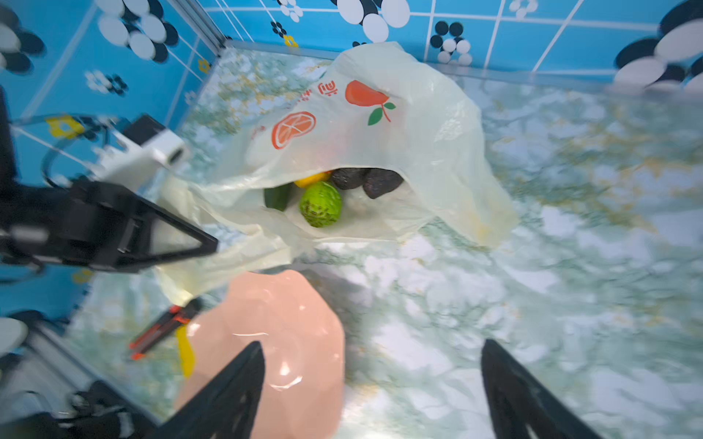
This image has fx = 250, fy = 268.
Relative to the camera, is the spot at (97, 75) farther off than the spot at (441, 398)? Reply YES or NO. Answer: YES.
What depth does the camera see the spot at (454, 383) at? Answer: 13.0 in.
I'd like the distance from the camera to the spot at (579, 274). Answer: 13.2 in.
what depth is the spot at (535, 81) at Answer: 17.1 in.
How far into the scene is the spot at (632, 369), counting from the camera? Answer: 11.6 in.
I'd like the distance from the camera to the spot at (263, 145). Answer: 10.9 in.
